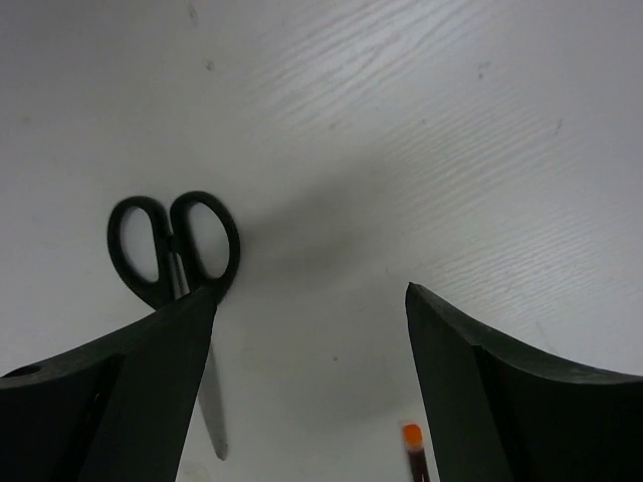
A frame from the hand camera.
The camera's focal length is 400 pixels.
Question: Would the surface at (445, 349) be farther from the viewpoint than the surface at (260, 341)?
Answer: no

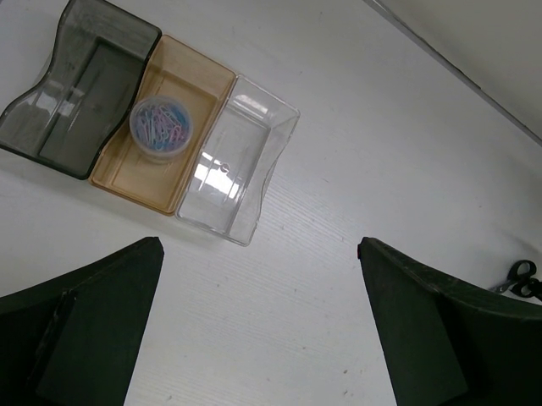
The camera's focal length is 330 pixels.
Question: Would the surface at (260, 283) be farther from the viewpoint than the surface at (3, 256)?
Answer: yes

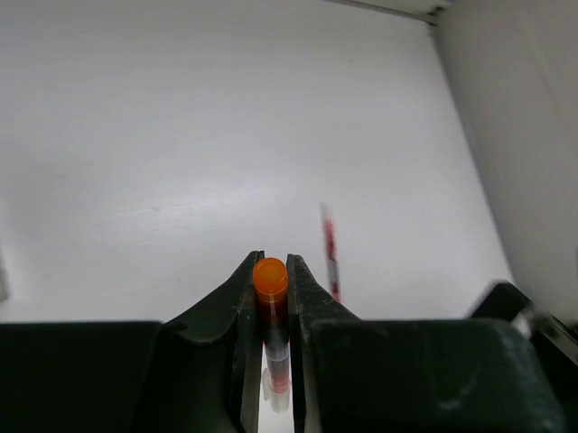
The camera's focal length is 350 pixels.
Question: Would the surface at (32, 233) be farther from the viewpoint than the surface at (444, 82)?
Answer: no

